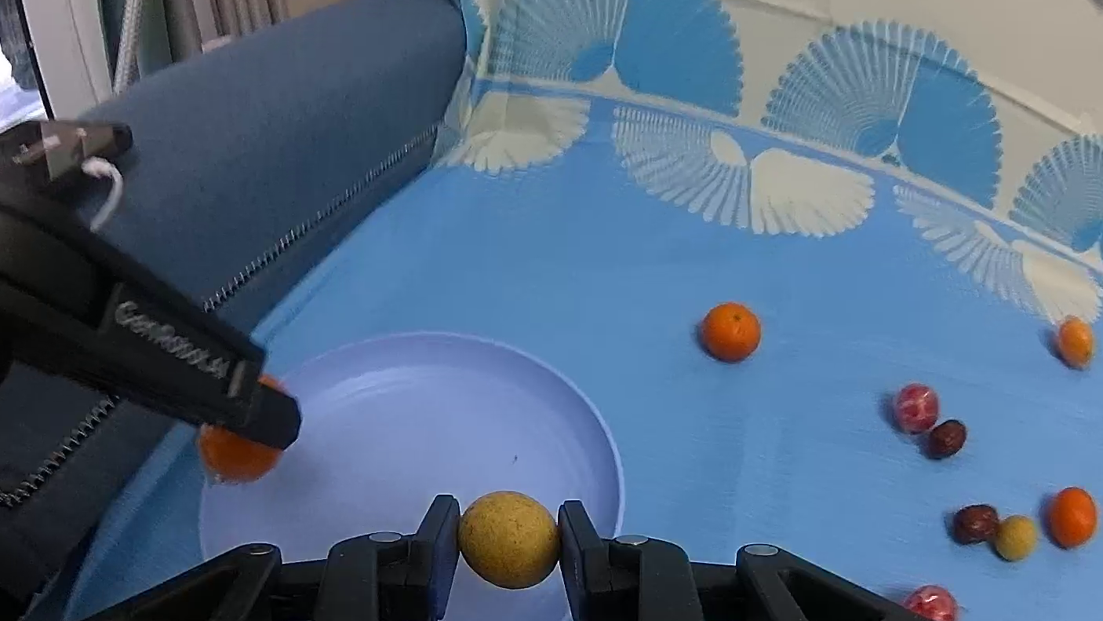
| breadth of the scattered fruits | 3.9 cm |
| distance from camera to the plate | 33.0 cm |
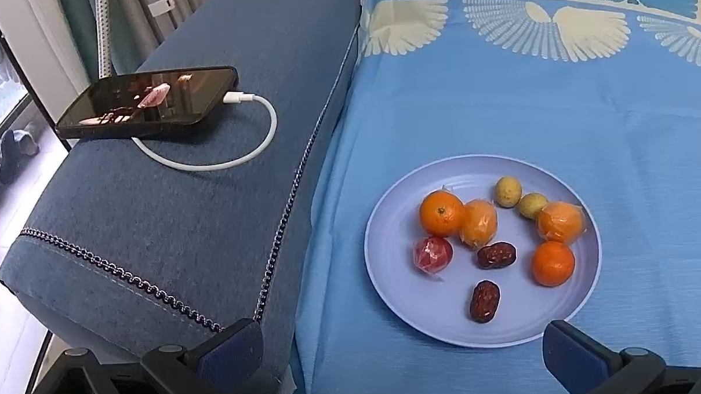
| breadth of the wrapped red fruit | 3.4 cm |
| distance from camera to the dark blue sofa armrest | 26.2 cm |
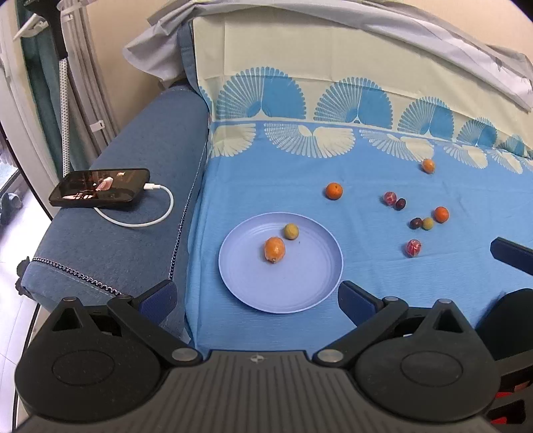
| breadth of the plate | 20.5 cm |
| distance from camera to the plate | 38.4 cm |
